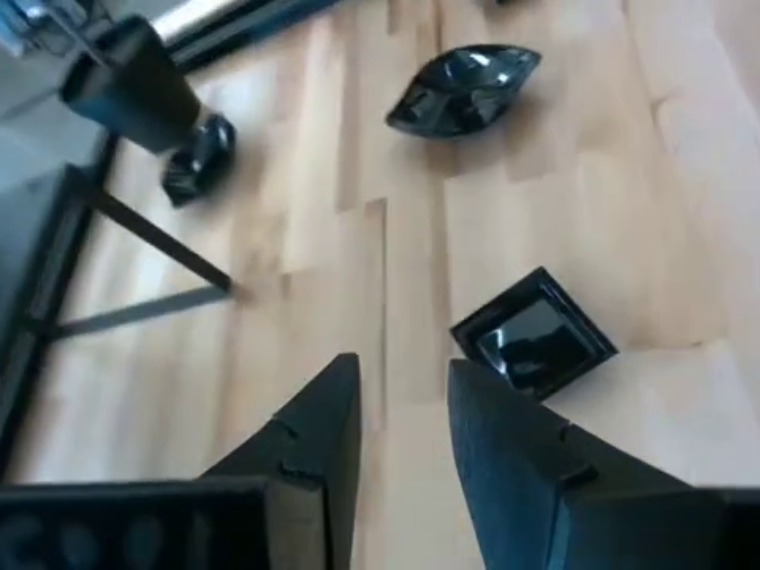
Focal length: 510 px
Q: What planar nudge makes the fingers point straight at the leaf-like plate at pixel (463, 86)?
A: Right: 5.9cm, then up: 6.7cm
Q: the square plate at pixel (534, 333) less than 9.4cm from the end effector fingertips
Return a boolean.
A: False
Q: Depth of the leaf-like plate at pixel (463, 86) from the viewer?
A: About 35.1cm
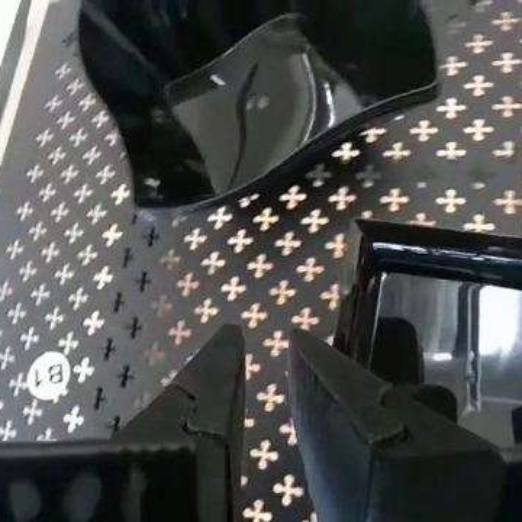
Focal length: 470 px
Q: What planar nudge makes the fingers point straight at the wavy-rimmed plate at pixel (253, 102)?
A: Left: 0.2cm, then up: 5.3cm
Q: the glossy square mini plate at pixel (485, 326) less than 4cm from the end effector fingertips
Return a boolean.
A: False
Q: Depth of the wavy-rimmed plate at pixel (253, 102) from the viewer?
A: About 16.2cm
